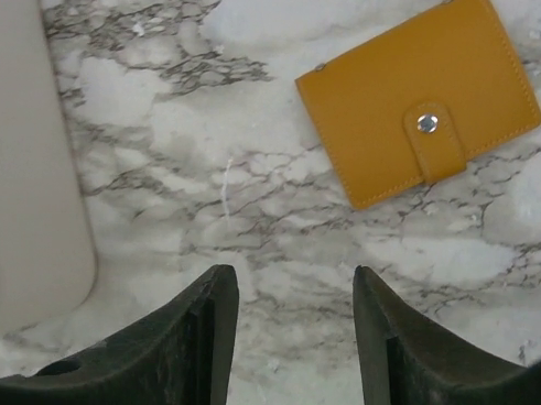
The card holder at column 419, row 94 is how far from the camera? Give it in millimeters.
237 millimeters
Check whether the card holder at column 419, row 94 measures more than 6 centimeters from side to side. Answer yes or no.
yes
